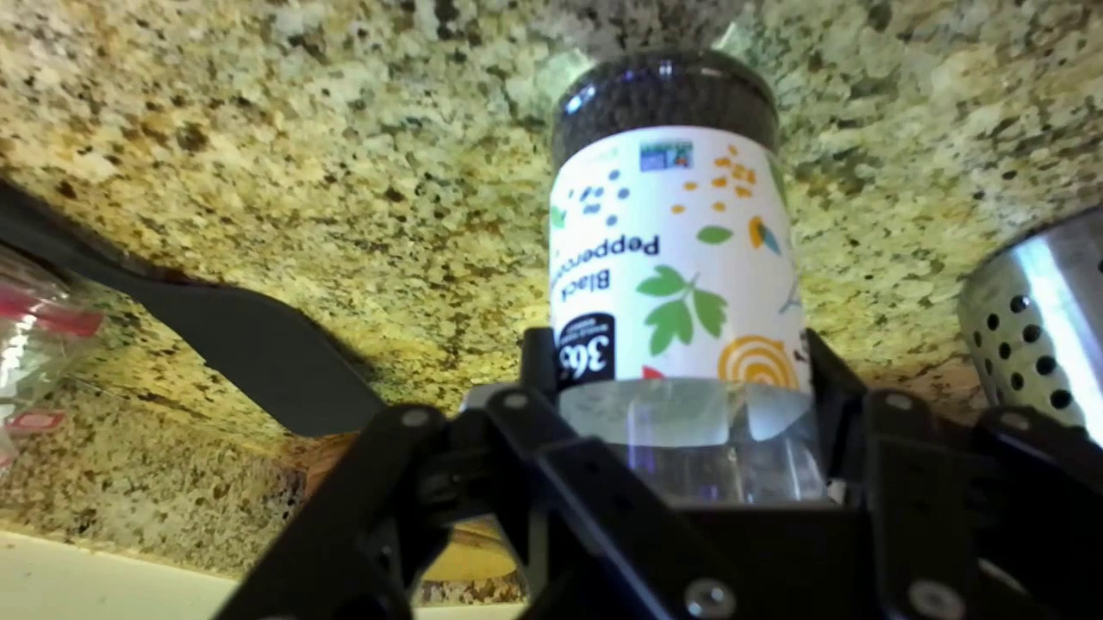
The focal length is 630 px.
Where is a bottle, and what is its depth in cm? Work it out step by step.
Location: (672, 269)
Edge pixels: (550, 298), (794, 267)
Size in the image = √((794 − 550)² + (298 − 267)²) = 246 px
Real size ≈ 5.8 cm
Depth = focal length × real size ÷ size in the image = 630 × 5.8 ÷ 246 = 14.9 cm
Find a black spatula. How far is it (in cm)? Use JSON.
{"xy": [251, 334], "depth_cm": 37.5}
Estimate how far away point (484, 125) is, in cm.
24.5
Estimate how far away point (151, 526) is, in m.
0.48
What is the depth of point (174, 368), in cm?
43.2
